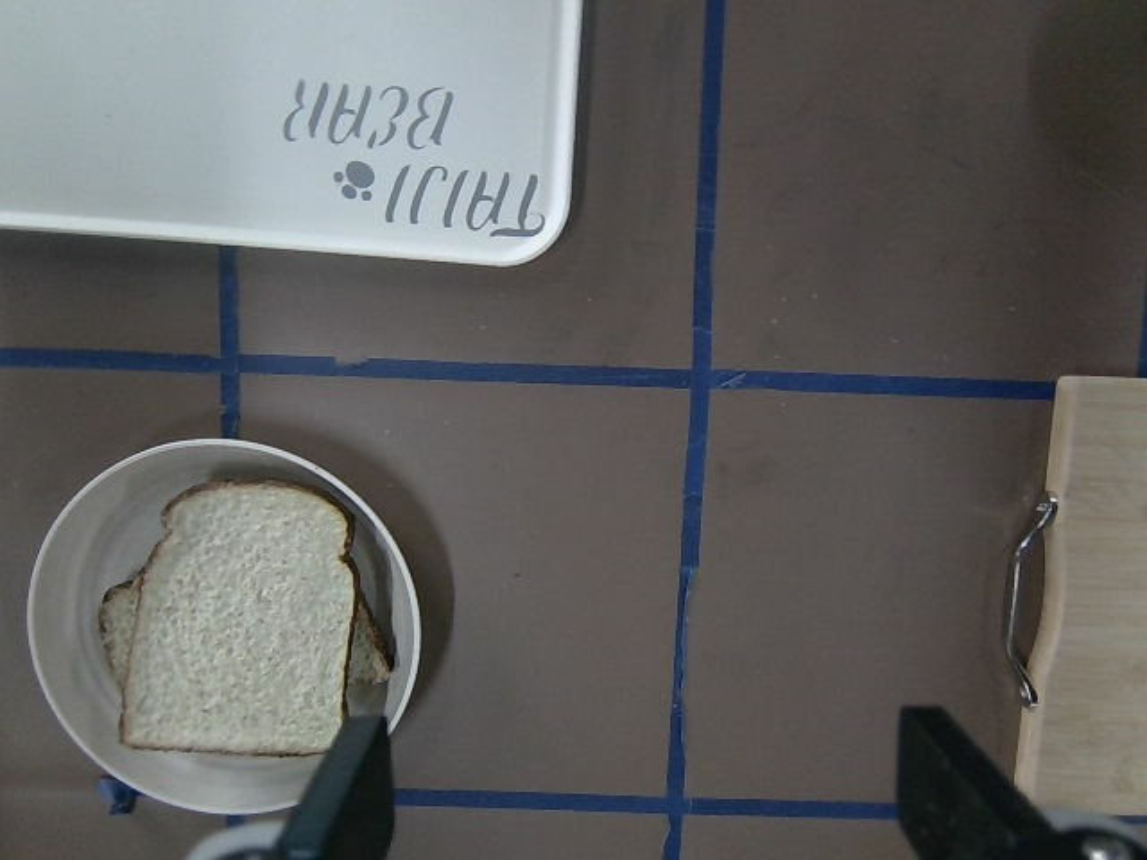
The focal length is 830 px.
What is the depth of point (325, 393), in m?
0.43
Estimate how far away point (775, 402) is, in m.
0.44
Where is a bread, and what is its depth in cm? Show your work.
Pixel: (241, 636)
Edge pixels: (229, 750), (254, 483)
Apparent size = sqrt((254 - 229)^2 + (750 - 483)^2) = 268 px
Real size ≈ 13.3 cm
Depth = focal length * real size / apparent size = 830 * 13.3 / 268 = 41.2 cm
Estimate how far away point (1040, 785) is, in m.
0.45
